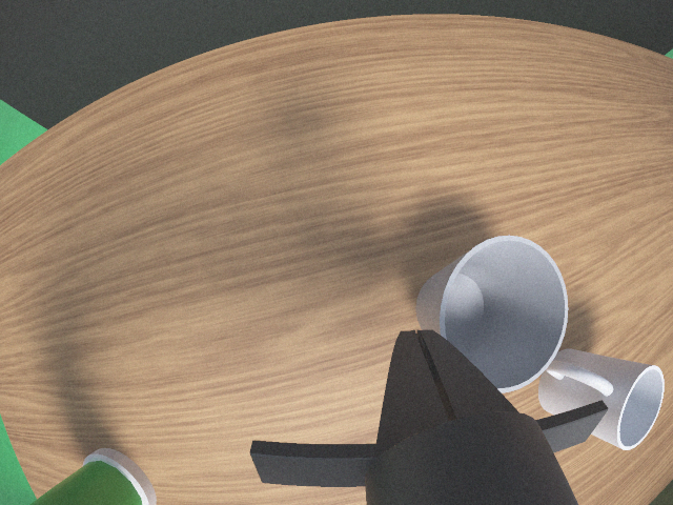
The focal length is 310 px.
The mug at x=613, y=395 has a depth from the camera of 15 centimeters.
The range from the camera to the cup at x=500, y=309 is 22 centimeters.
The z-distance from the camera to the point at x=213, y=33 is 43 centimeters.
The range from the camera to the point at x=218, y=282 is 25 centimeters.
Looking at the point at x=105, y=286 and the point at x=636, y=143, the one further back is the point at x=636, y=143.
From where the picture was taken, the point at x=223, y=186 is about 26 centimeters away.
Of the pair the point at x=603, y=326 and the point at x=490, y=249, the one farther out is the point at x=603, y=326.
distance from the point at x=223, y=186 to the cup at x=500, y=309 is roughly 25 centimeters
